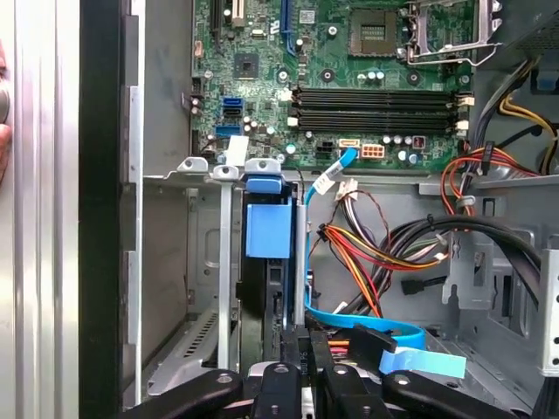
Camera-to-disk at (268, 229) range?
About 6.7 inches
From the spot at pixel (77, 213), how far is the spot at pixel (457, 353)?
About 11.6 inches
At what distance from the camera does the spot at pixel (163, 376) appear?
About 7.6 inches
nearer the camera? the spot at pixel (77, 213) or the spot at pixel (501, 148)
The spot at pixel (77, 213)
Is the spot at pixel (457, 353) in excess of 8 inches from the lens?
Yes
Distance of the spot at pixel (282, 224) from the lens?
About 6.7 inches
